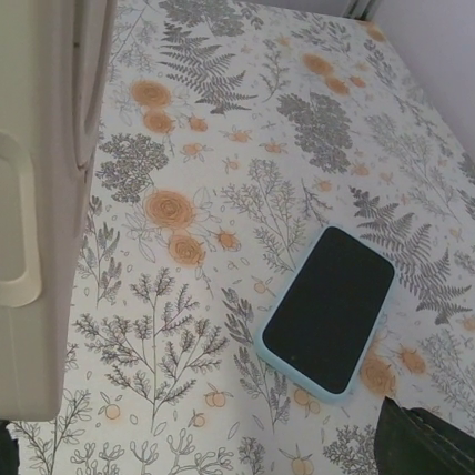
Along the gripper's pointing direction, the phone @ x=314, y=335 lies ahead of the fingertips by twenty-two centimetres.
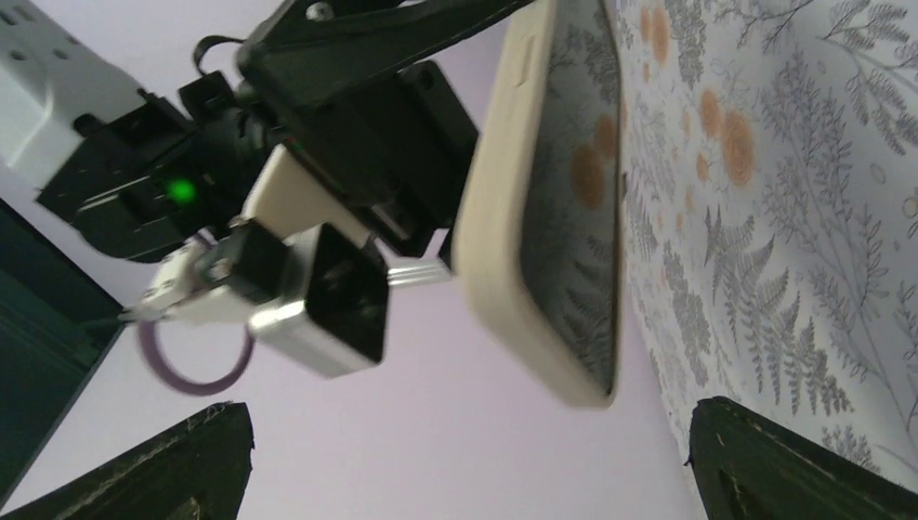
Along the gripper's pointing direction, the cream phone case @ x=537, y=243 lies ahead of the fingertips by one centimetre.
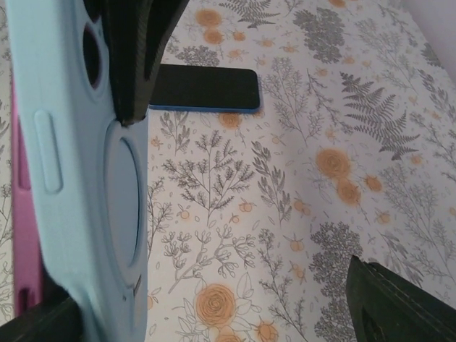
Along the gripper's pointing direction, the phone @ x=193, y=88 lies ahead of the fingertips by thirty-four centimetres.
